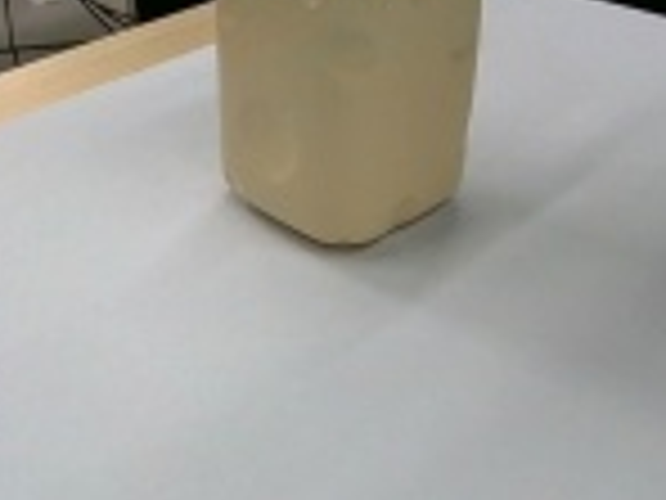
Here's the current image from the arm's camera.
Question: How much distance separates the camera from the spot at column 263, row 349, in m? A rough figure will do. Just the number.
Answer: 0.34

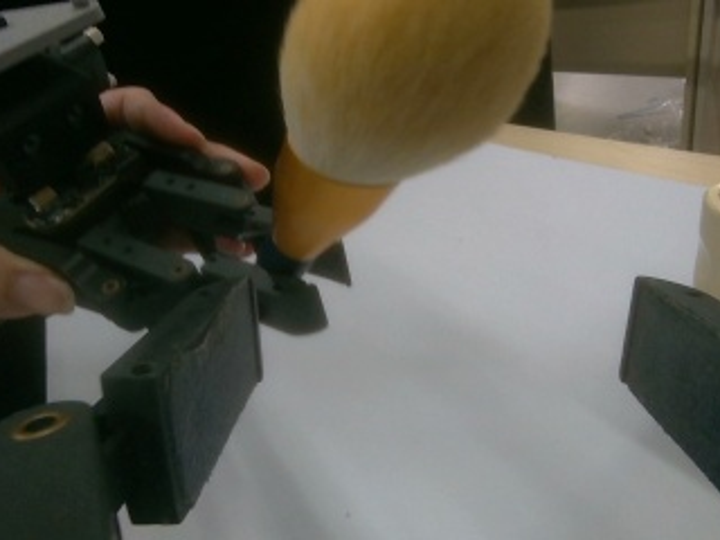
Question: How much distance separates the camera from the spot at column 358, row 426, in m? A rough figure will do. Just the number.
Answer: 0.26

